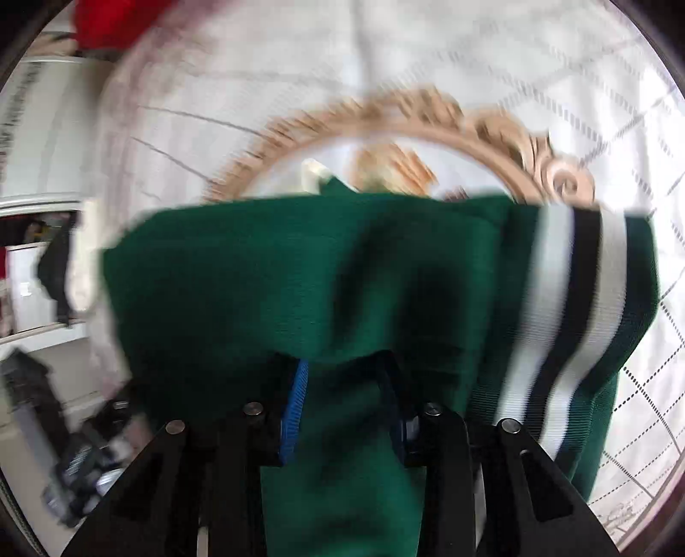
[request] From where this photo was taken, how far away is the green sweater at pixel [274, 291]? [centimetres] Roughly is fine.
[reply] 11 centimetres or so.
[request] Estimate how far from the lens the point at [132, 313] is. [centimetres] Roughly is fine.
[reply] Somewhere near 12 centimetres.
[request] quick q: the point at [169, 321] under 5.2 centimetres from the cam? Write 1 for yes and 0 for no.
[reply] 0
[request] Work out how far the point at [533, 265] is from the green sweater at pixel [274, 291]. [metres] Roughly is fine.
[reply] Best guess: 0.13 metres.
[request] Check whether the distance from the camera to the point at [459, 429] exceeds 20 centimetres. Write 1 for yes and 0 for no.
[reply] 0
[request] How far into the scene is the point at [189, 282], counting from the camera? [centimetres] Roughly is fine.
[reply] Around 12 centimetres.
